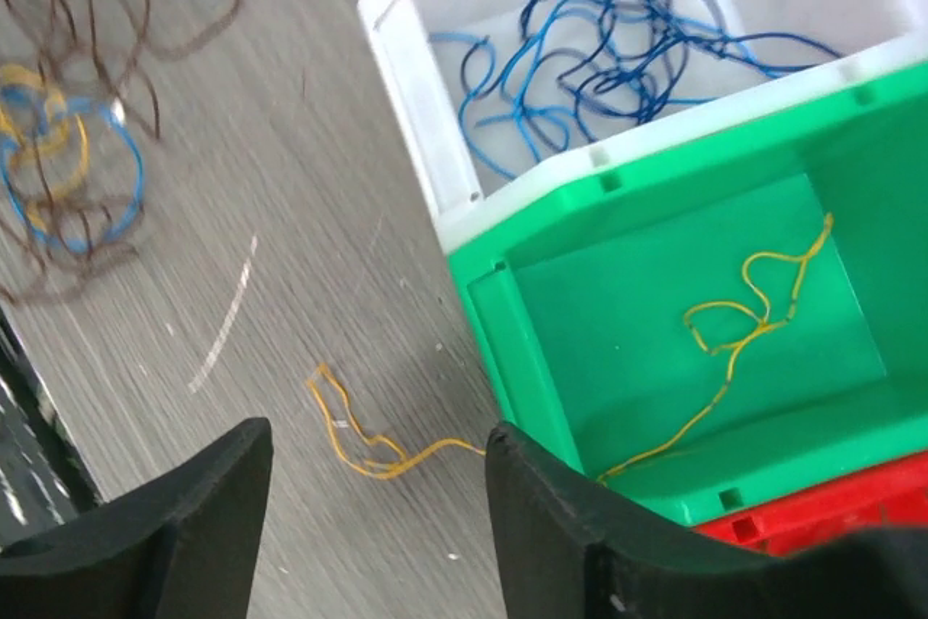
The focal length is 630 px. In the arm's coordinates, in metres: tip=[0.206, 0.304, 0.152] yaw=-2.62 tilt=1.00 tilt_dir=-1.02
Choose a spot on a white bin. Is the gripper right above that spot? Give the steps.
White bin: pixel (888, 35)
Where the gripper would land: (395, 431)
Error right in the picture ~ 0.176 m
Error up in the picture ~ 0.136 m
Picture right, in the arm's axes = (cos(yaw), sin(yaw)) = (cos(-2.62), sin(-2.62)) = (-0.867, -0.498)
Picture up, in the arm's axes = (-sin(yaw), cos(yaw)) = (0.498, -0.867)
Move = error right * picture right + error up * picture up = 0.176 * (-0.867, -0.498) + 0.136 * (0.498, -0.867) = (-0.085, -0.206) m
New position = tip + move = (0.206, 0.304) + (-0.085, -0.206) = (0.121, 0.098) m
Distance to move = sqrt((-0.085)**2 + (-0.206)**2) = 0.223 m
Lined up (within 0.02 m)? 0.223 >= 0.02, so no
